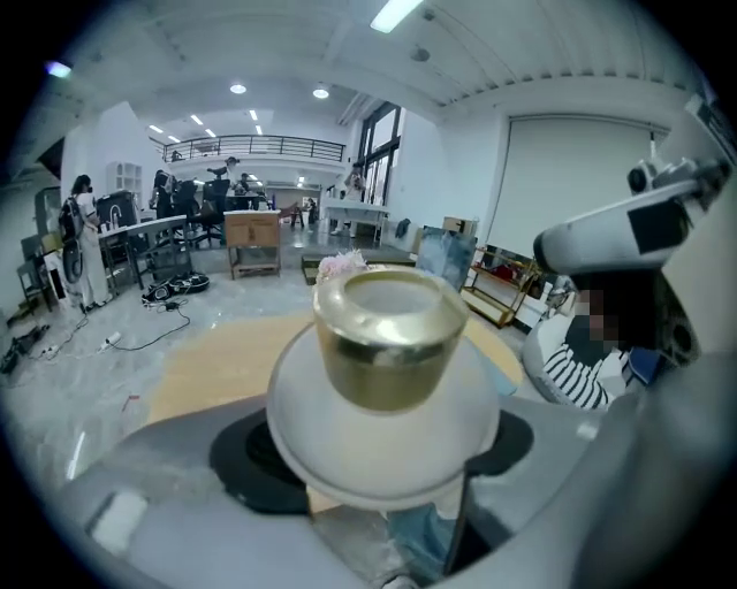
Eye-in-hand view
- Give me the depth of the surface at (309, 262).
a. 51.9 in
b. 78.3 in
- b
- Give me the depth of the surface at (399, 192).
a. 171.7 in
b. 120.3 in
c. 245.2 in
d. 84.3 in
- b
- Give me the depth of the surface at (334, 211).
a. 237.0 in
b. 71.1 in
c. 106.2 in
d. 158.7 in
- c
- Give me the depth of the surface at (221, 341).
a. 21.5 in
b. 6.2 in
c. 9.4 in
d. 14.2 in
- d
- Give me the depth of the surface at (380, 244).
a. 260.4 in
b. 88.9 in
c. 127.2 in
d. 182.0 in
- c
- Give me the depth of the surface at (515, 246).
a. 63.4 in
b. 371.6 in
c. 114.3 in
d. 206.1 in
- a
